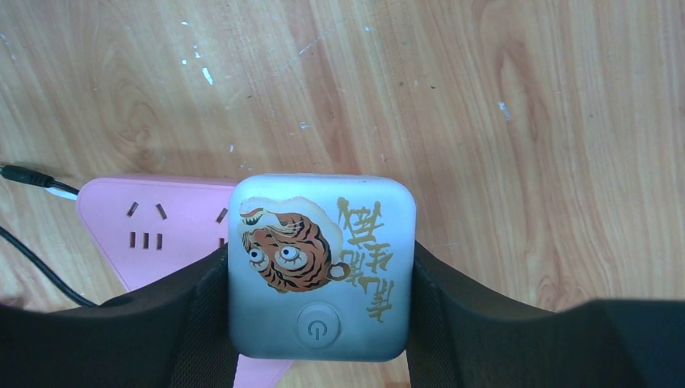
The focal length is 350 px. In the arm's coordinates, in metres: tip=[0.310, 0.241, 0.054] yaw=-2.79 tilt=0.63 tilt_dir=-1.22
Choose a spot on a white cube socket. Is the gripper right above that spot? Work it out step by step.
White cube socket: pixel (321, 228)
Going straight down, the gripper lands at: (325, 237)
Offset right in the picture: about 0.001 m
Offset up in the picture: about 0.019 m
Picture right, in the arm's axes = (cos(yaw), sin(yaw)) = (cos(-2.79), sin(-2.79)) = (-0.939, -0.344)
Picture up, in the arm's axes = (-sin(yaw), cos(yaw)) = (0.344, -0.939)
Move = offset right * picture right + offset up * picture up = 0.001 * (-0.939, -0.344) + 0.019 * (0.344, -0.939) = (0.006, -0.018) m
Goal = tip + move = (0.310, 0.241) + (0.006, -0.018) = (0.316, 0.223) m
Distance to move = sqrt(0.006^2 + (-0.018)^2) = 0.019 m
Lined up (within 0.02 m)? 0.019 < 0.02, so yes
